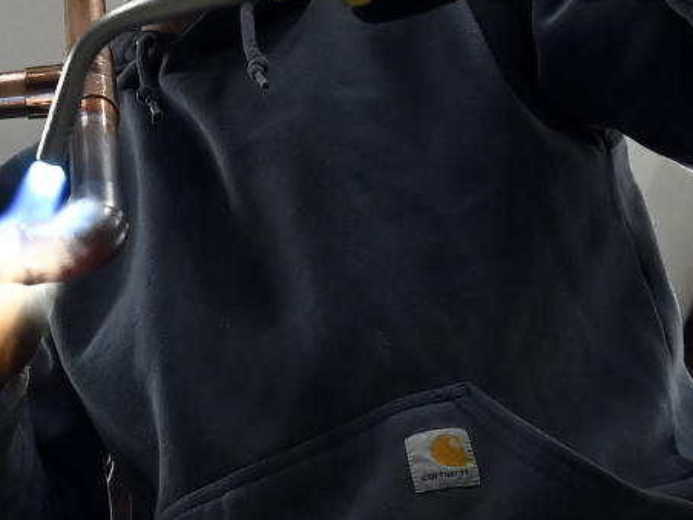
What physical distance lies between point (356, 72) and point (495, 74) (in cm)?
10

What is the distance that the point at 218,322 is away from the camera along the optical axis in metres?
0.89

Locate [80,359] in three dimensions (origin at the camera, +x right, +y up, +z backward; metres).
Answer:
(-0.20, -0.08, -1.02)

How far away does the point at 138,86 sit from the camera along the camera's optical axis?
42.1 inches

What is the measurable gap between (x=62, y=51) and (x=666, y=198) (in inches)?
63.7

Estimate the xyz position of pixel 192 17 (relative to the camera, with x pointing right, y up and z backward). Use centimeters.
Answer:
(-12, 19, -107)

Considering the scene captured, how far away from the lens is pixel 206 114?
100 cm

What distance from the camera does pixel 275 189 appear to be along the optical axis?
91cm

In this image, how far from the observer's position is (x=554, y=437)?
79 centimetres

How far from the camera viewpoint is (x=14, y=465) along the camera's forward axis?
3.33 ft

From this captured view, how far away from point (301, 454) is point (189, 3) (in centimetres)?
28

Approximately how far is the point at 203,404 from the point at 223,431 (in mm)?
27

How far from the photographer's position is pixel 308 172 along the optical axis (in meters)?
0.90

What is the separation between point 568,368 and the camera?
2.73ft

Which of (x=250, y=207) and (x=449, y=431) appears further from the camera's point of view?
(x=250, y=207)

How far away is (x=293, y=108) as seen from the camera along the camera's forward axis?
937mm

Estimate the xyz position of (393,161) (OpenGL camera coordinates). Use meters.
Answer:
(0.03, 0.06, -0.89)

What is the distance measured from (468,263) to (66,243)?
0.25 meters

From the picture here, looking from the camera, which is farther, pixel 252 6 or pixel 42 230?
pixel 252 6

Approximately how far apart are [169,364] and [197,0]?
0.92 ft

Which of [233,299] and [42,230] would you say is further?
[233,299]
